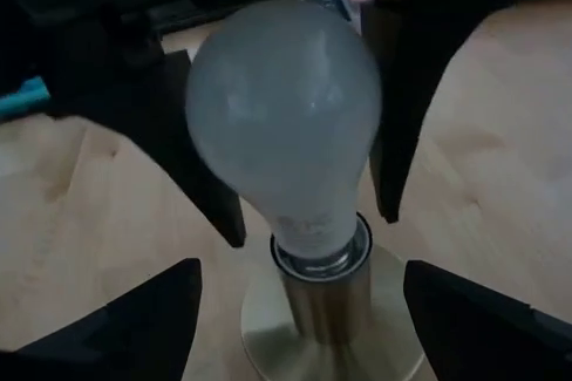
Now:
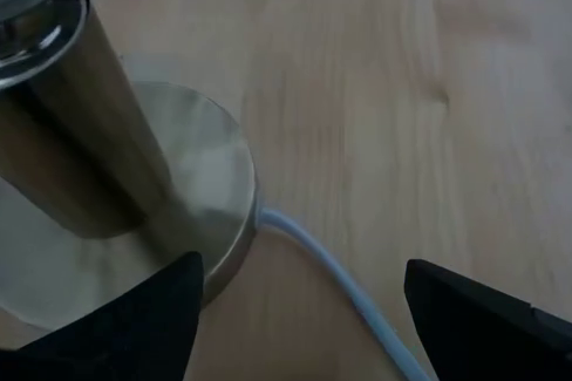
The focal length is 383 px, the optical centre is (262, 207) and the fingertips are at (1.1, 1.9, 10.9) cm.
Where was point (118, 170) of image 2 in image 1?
[353, 311]
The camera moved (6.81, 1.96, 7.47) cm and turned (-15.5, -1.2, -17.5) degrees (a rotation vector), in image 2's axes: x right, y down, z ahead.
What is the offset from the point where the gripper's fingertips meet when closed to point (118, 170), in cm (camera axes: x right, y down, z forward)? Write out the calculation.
In image 1: (353, 311)
Lens distortion: small
Corrected for the turn = (353, 311) rotated by (15.5, 1.2, 17.5) degrees = (338, 229)
Disparity in x = 338 - 118 = 220 px
Pixels from centre = 338 - 262 = 76 px
Depth = (focal length · move right - pixels from centre · move ahead) / disparity = (383 · 6.81 - 76 · 7.47) / 220 = (2608.23 - 567.72) / 220 = 2040.51 / 220 = 9.3 cm
Right of the camera = (x - centre x) · depth / focal length = (118 - 262) · 9.3 / 383 = -3.5 cm
Down from the camera = (y - centre y) · depth / focal length = (170 - 207) · 9.3 / 383 = -0.9 cm
From the fingertips = (right, down, depth) - fingertips = (-3.5, -0.9, 9.3) - (1.1, 1.9, 10.9) = (-4.6, -2.8, -1.6) cm
Between the fingers? no
